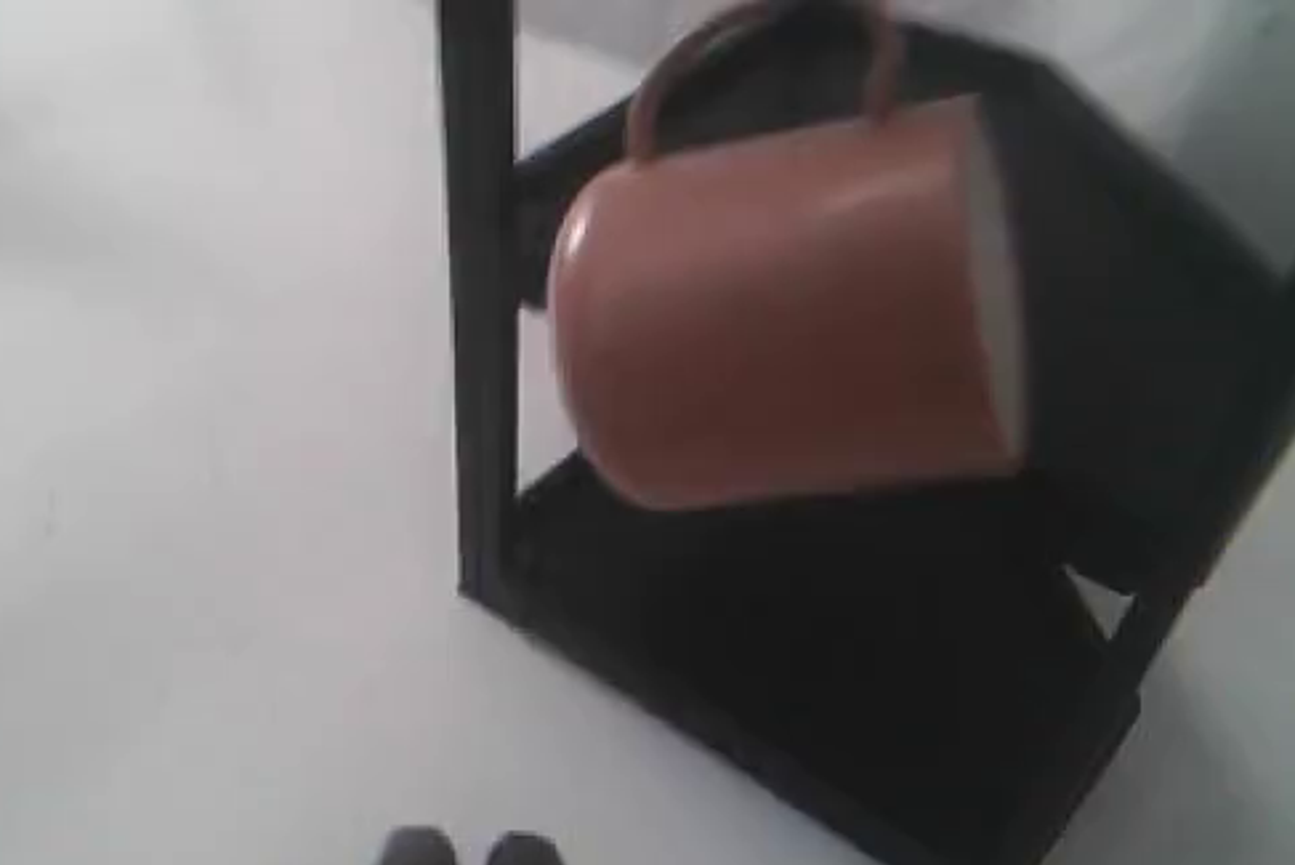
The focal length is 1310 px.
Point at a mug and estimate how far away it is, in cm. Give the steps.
Location: (785, 307)
Edges: (551, 274), (1008, 225)
Apparent size = sqrt((1008 - 551)^2 + (274 - 225)^2) = 460 px
Real size ≈ 9.9 cm
Distance from the camera = focal length * real size / apparent size = 1310 * 9.9 / 460 = 28.2 cm
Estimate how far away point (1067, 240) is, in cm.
39.9
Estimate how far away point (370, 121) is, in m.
0.787
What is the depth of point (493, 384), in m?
0.425
